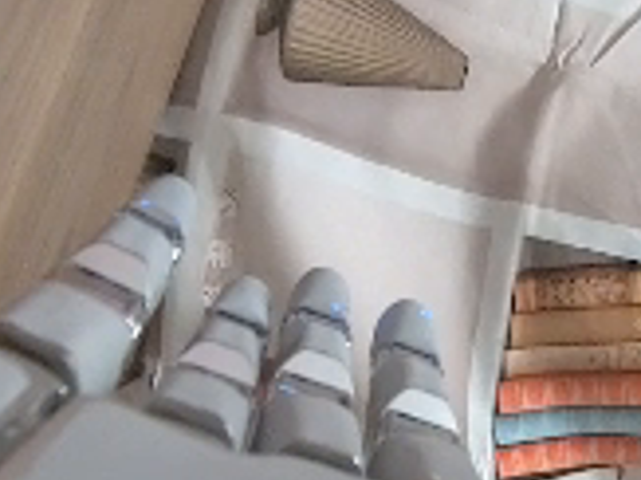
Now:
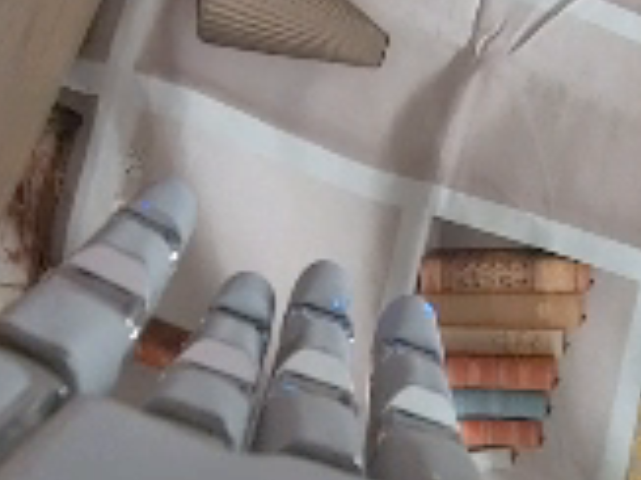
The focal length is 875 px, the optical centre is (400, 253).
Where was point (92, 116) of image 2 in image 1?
[185, 161]
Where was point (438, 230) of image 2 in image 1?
[530, 249]
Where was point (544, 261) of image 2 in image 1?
out of view
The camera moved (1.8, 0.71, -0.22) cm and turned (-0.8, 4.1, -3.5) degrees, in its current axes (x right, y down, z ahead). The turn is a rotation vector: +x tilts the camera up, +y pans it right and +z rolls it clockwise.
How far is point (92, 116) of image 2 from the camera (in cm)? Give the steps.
Same point in image 1: (185, 161)
Lens distortion: small, but non-square pixels can throw off triangulation
Depth by eye ≈ 51.3 cm
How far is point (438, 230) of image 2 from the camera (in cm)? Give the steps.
Same point in image 1: (530, 249)
Lens distortion: small
Without the rotation = (530, 249) rotated by (0.8, -4.1, 3.5) degrees = (467, 243)
Shift in x = 467 - 438 = 29 px
Pixels from centre = 467 - 400 = 67 px
Depth = (focal length × move right - pixels from centre × move ahead) / shift = (875 × 1.8 - 67 × (-0.22)) / 29 = (1575 - (-14.74)) / 29 = 1589.74 / 29 = 54.8 cm
